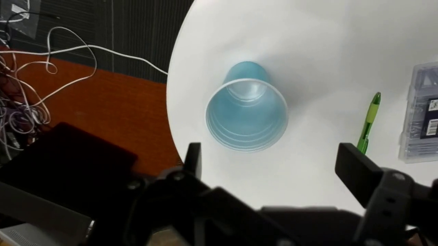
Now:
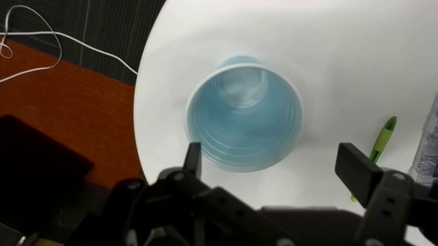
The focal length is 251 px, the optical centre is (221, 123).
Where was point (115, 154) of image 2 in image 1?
[154, 145]
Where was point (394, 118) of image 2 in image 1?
[378, 94]
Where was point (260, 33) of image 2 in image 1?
[255, 42]
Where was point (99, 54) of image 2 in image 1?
[127, 59]
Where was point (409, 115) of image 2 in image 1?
[392, 90]
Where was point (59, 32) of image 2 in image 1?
[91, 45]
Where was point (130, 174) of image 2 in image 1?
[170, 161]
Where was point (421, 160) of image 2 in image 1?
[408, 126]
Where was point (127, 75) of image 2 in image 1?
[154, 74]
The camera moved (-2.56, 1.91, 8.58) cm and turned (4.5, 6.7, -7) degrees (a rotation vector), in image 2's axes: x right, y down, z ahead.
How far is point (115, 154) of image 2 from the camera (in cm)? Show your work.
Same point in image 1: (154, 145)
Lens distortion: small
Without the rotation = (154, 145) rotated by (-4.5, -6.7, 7) degrees = (117, 156)
Parallax in x = 117 − 115 = 2 px, too small to triangulate
Depth by eye ≈ 126.3 cm
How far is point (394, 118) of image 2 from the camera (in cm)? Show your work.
Same point in image 1: (378, 94)
Lens distortion: small
Without the rotation = (378, 94) rotated by (-4.5, -6.7, 7) degrees = (340, 131)
Parallax in x = 340 − 394 = -54 px
Pixels from centre = 340 − 221 = 119 px
Depth = (focal length × move right − pixels from centre × move ahead) / parallax = (251 × (-2.56) − 119 × 8.58) / (-54) = (-642.56 − 1021.02) / (-54) = -1663.58 / (-54) = 30.8 cm
